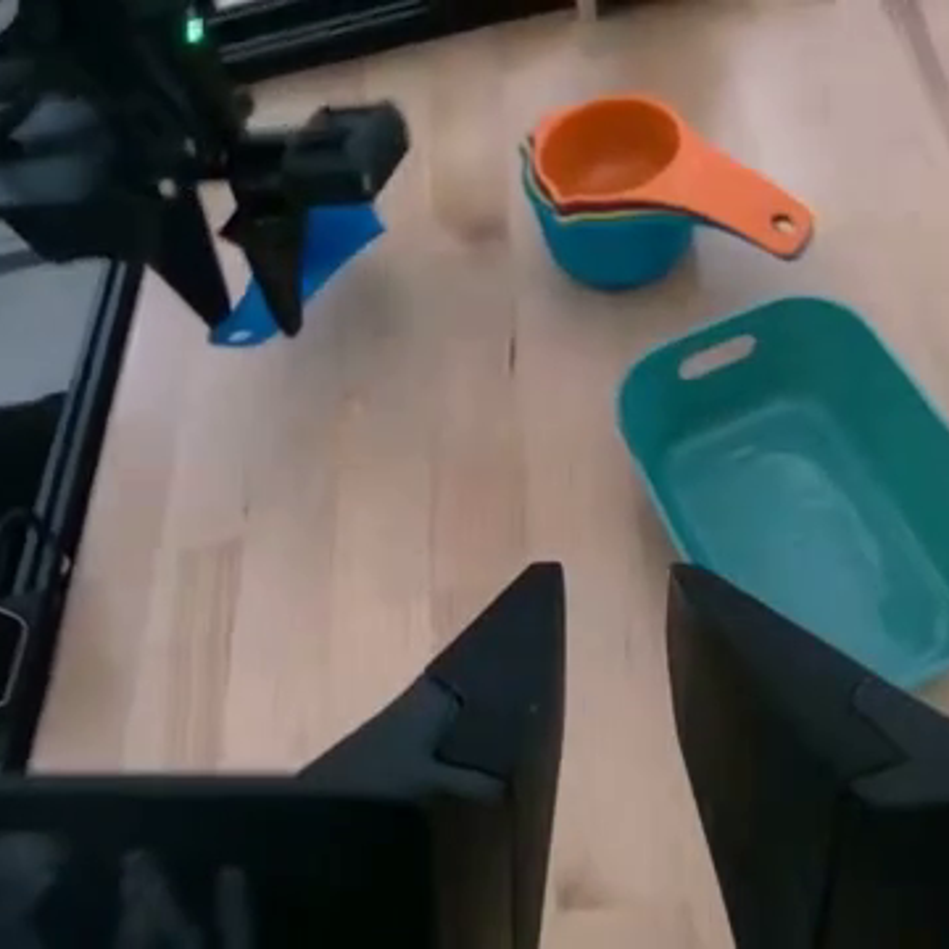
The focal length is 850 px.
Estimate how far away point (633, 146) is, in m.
0.428
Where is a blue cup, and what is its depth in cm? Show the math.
Position in the image: (620, 249)
Opposite edges: (533, 210), (676, 265)
Size in the image = √((676 − 533)² + (265 − 210)²) = 153 px
True size ≈ 7.7 cm
Depth = focal length × true size / size in the image = 850 × 7.7 / 153 = 42.8 cm
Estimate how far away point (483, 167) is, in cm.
51.1
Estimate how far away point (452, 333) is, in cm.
45.0
